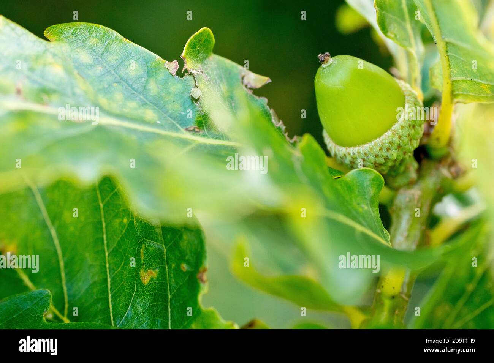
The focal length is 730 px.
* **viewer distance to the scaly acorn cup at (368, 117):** 10 centimeters.
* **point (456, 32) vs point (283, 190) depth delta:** 2 centimeters.
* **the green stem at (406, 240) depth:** 10 centimeters.
